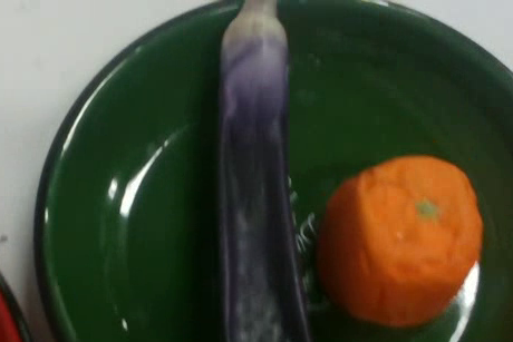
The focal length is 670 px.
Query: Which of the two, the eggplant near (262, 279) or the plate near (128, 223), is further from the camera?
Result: plate
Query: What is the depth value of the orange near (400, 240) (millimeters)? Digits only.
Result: 254
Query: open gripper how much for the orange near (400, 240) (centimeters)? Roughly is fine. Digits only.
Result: 6
